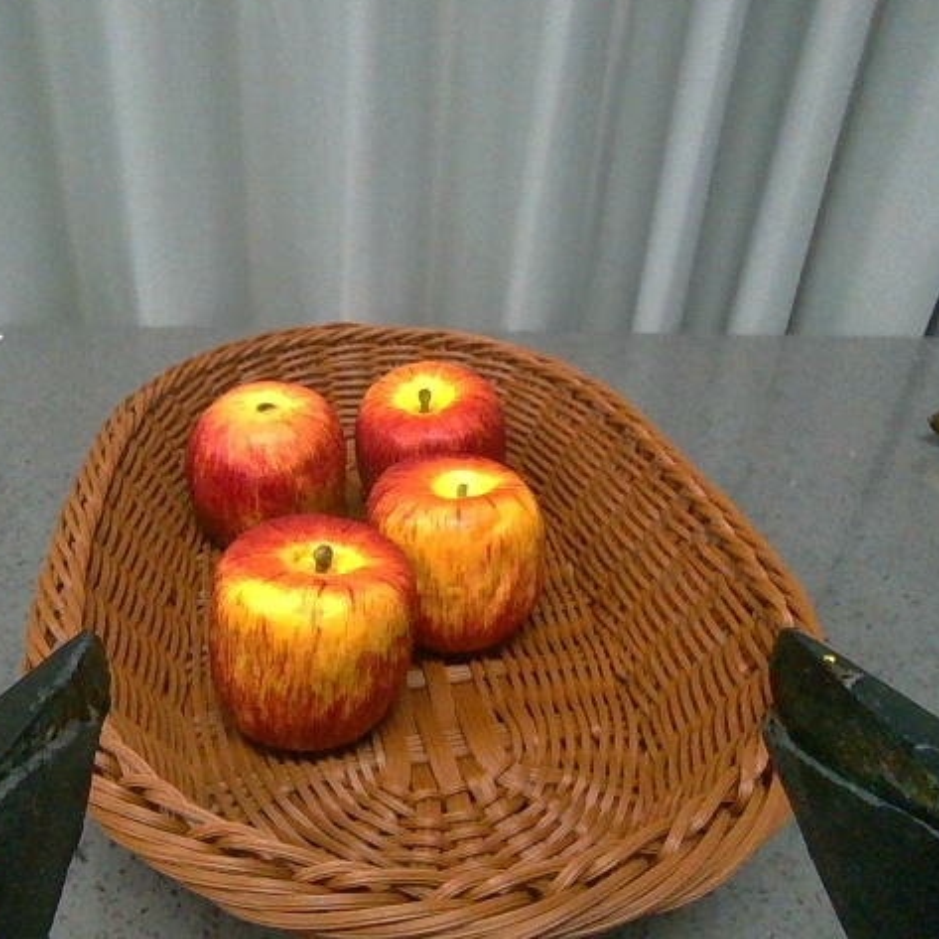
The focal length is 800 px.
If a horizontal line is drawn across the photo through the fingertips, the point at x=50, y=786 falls below it.
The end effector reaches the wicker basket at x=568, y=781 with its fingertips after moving 5.8 centimetres to the right, 13.7 centimetres down and 8.8 centimetres forward.
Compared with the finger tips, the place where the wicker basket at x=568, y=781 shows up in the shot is lower.
